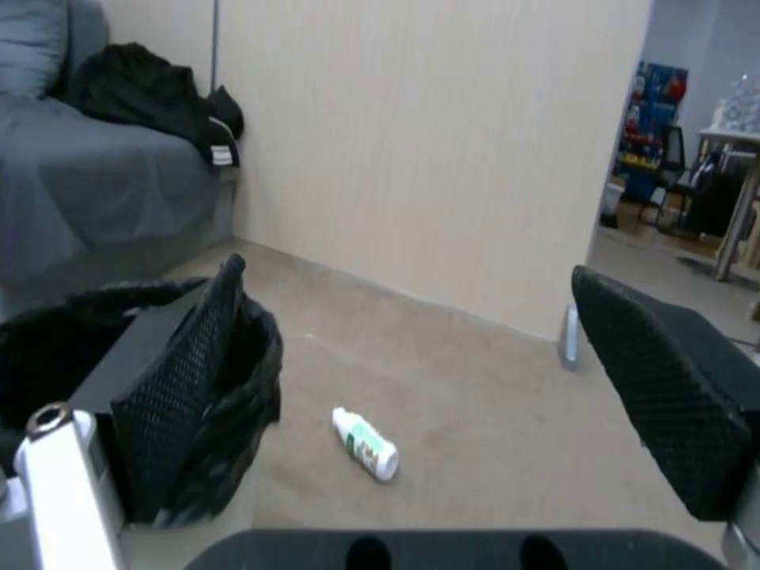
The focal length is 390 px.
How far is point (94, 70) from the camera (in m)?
1.246
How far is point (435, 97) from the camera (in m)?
1.184
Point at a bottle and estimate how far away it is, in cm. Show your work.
Position in the image: (365, 444)
Edges: (331, 412), (396, 472)
Apparent span = sqrt((396 - 331)^2 + (472 - 412)^2) = 88 px
Actual span ≈ 14.3 cm
Distance from the camera = focal length * actual span / apparent span = 390 * 14.3 / 88 = 63.4 cm
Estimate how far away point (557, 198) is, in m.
1.159
